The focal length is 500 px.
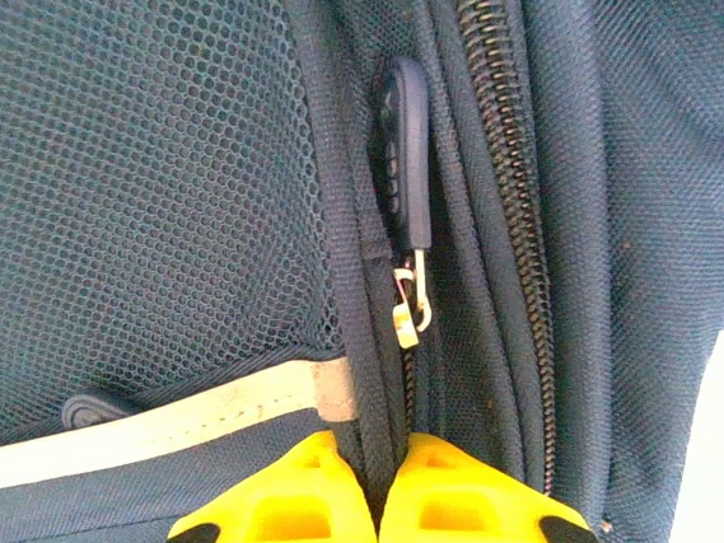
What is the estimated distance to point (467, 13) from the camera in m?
0.08

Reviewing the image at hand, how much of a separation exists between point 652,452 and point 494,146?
0.224ft

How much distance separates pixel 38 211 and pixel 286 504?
0.206 ft

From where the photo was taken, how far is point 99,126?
0.08 metres

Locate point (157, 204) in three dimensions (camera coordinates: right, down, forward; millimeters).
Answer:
(-34, -11, 84)

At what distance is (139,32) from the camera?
7.5cm

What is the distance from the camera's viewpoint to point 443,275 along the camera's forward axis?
0.289 ft

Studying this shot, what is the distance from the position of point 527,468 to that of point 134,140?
3.59 inches

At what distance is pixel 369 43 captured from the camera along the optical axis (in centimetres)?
7.9

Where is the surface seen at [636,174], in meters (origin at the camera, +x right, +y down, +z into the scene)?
(0.046, -0.016, 0.083)

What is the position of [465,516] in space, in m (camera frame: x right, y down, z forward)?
(0.015, 0.035, 0.071)

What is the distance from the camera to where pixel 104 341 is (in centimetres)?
9.1

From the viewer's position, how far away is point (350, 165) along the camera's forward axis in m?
0.08

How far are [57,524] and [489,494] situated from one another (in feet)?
0.29

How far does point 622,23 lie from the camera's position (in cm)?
8.2

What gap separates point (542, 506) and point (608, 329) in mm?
39

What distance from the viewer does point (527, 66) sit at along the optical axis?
7.9cm

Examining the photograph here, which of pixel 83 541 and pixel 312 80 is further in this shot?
pixel 83 541
